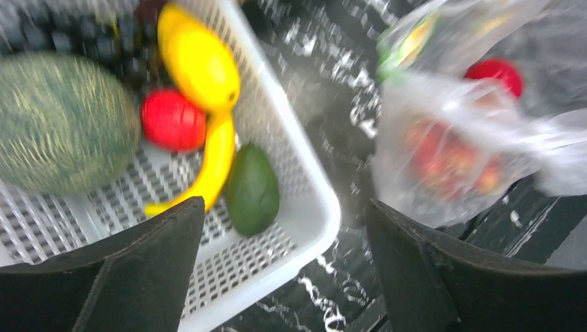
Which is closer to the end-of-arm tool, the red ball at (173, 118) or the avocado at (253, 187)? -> avocado
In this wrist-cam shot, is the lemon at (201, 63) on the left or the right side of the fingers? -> left
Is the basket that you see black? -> No, the basket is white.
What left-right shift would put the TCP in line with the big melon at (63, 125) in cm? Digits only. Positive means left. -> 16.3
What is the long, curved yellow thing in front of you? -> A banana.
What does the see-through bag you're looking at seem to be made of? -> Thin, clear plastic.
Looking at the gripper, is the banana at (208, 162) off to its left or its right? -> left
